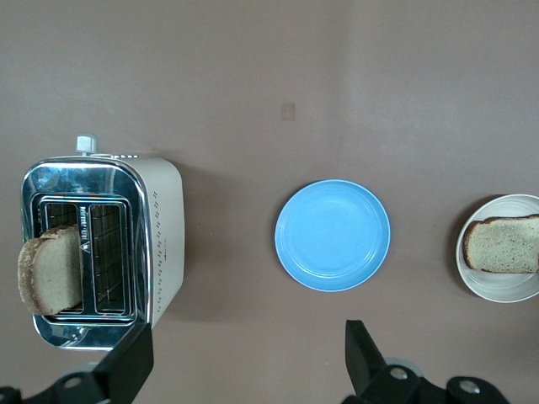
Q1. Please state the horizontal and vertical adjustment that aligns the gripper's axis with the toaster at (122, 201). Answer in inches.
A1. The gripper should go 6.6 in left and 1.9 in up.

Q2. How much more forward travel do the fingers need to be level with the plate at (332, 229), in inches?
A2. 16.1 in along the approach axis.

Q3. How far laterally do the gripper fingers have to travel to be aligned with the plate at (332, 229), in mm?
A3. For the plate at (332, 229): 115 mm right.

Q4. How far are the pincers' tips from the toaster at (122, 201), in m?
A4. 0.284 m from the fingertips.

